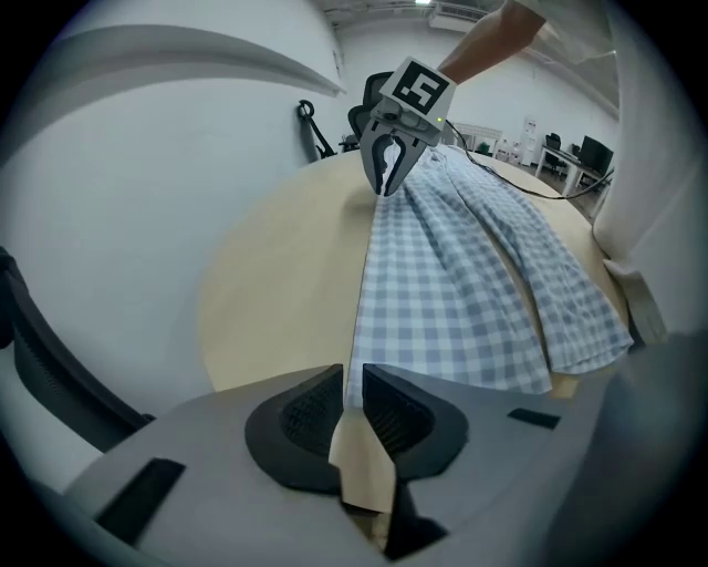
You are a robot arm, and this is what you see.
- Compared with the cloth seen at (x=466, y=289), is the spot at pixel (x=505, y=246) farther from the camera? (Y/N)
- Y
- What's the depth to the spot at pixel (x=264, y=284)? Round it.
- 20 centimetres
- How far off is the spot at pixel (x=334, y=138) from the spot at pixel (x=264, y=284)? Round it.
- 212 centimetres
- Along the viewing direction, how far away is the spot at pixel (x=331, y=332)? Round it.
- 15 centimetres
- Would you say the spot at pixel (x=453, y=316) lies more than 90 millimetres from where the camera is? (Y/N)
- Y
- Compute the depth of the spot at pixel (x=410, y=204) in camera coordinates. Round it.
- 27 centimetres
